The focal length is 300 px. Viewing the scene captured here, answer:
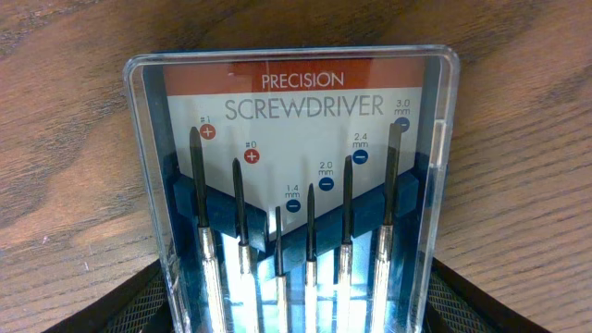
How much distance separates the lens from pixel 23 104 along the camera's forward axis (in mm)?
82

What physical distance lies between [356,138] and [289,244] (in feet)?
0.102

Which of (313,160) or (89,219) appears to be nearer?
(313,160)

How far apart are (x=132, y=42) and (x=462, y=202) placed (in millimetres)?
103

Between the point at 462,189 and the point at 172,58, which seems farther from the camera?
the point at 462,189

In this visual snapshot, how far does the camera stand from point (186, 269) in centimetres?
7.8

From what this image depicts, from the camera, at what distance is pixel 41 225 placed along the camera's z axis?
95 mm

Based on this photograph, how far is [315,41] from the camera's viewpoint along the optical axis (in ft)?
0.249

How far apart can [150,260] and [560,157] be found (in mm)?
129

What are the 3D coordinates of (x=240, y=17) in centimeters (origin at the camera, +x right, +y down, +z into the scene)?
(-1.3, -3.7, 7.4)

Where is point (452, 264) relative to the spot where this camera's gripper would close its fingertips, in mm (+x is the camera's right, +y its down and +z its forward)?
(52, -3, 2)

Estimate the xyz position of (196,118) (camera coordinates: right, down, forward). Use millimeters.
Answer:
(-22, -11, 69)

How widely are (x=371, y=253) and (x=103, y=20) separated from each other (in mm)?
90

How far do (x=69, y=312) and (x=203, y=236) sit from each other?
0.243ft

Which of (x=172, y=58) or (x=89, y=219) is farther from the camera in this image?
(x=89, y=219)

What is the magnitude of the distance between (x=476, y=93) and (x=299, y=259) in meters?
0.064

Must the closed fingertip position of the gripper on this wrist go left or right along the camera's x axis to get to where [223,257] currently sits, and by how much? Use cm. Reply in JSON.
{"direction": "left", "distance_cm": 1.8}

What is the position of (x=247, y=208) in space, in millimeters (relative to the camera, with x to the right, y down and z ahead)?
(-11, 11, 74)

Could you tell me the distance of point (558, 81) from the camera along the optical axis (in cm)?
7.8

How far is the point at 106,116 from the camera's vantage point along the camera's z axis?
83mm

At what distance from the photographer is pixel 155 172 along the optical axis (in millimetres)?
72

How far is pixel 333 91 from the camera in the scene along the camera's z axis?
0.067 meters

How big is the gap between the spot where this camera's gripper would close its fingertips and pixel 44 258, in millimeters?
82

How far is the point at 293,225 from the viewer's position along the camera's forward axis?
0.075 meters
